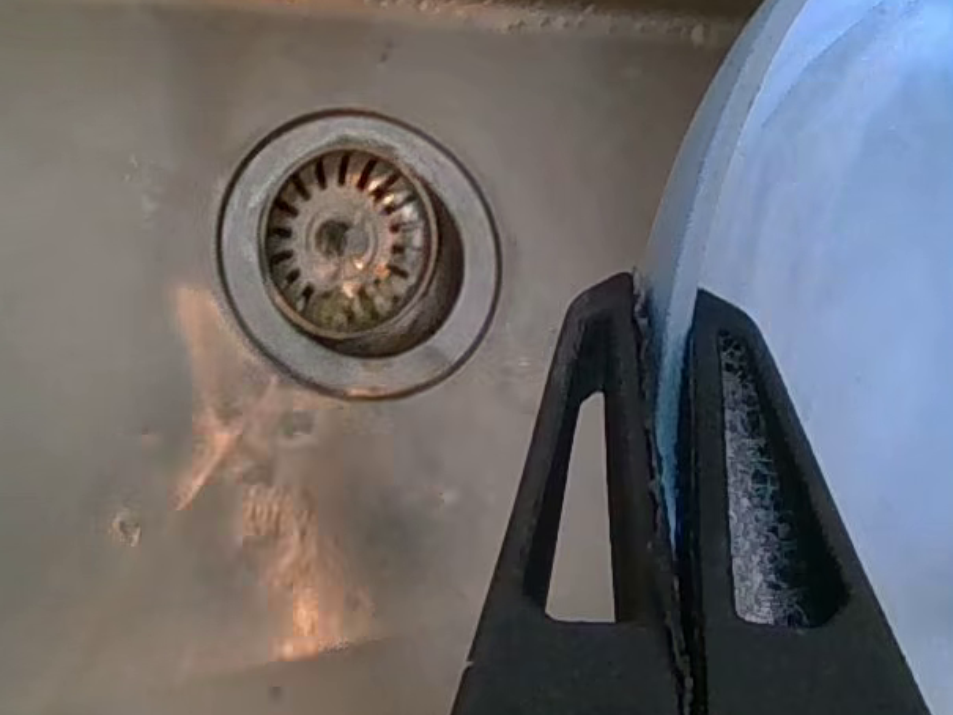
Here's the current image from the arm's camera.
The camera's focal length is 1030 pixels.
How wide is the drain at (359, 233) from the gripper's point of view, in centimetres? 12.2
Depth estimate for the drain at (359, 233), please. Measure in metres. 0.444
